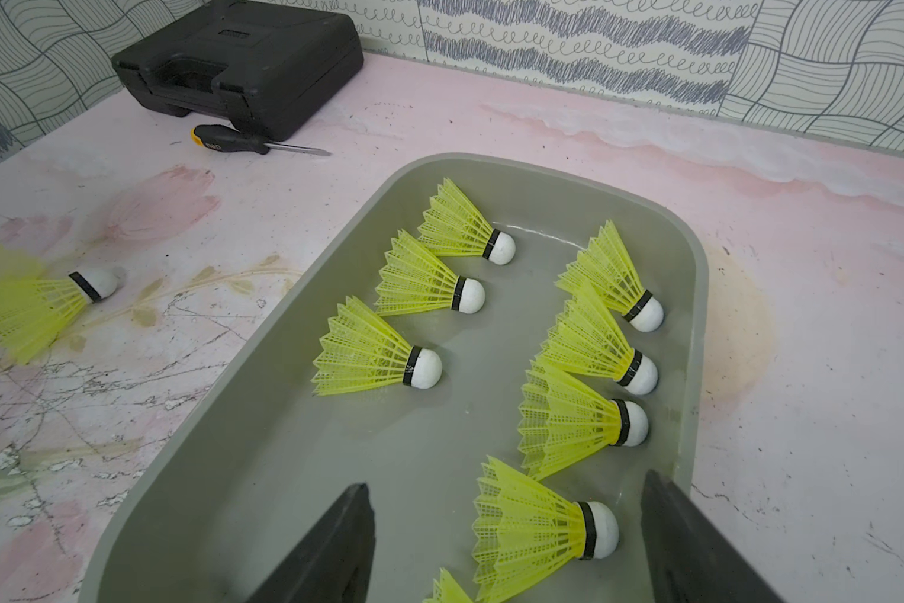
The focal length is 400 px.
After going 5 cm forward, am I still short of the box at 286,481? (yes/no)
yes
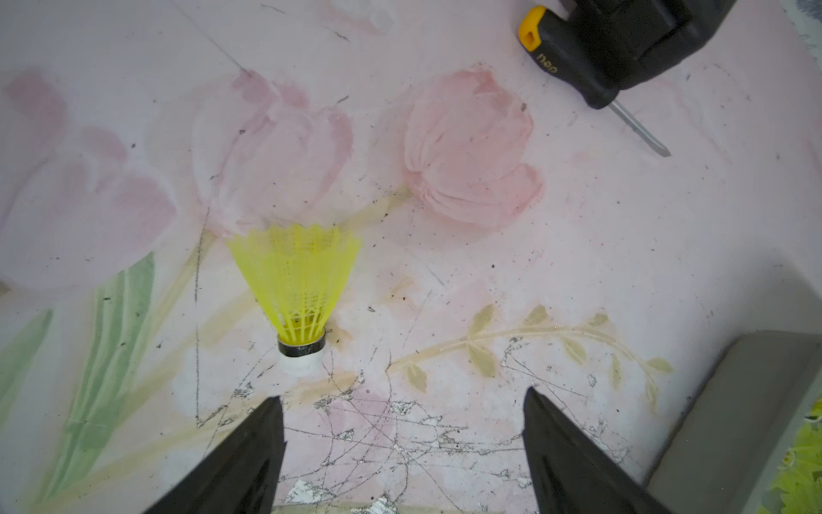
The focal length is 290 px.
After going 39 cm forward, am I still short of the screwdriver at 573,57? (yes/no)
no
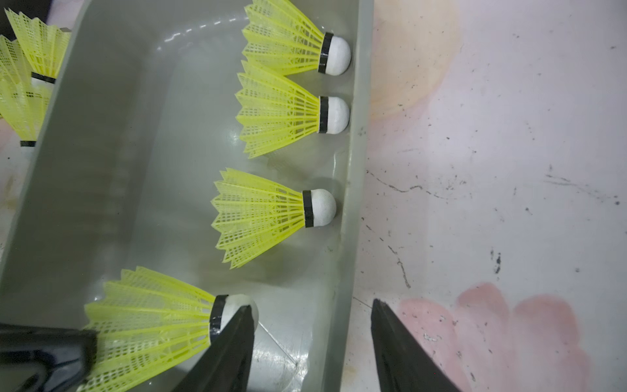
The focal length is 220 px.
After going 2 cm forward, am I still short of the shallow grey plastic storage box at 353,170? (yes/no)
yes
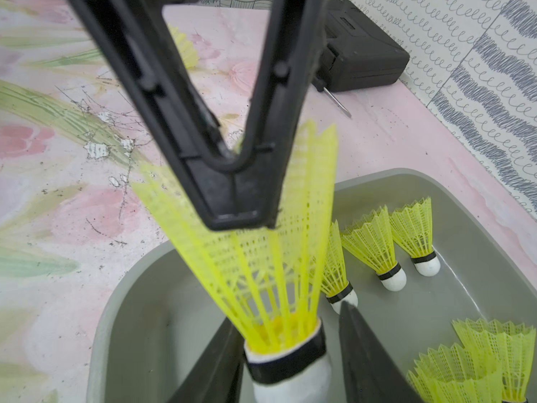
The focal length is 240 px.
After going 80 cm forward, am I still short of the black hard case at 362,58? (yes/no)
no
